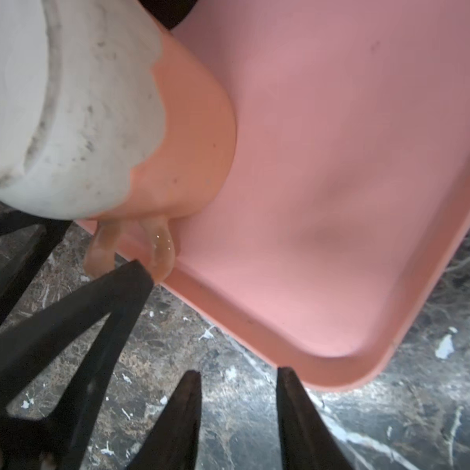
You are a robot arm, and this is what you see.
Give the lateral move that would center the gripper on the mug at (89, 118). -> 44 millimeters left
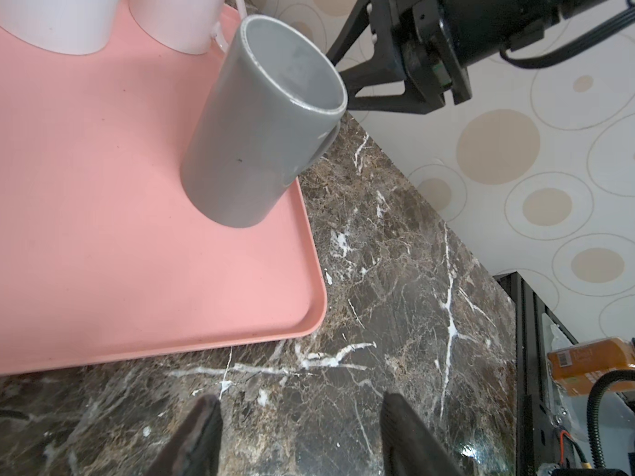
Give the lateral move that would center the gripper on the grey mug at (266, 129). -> 18 millimeters left
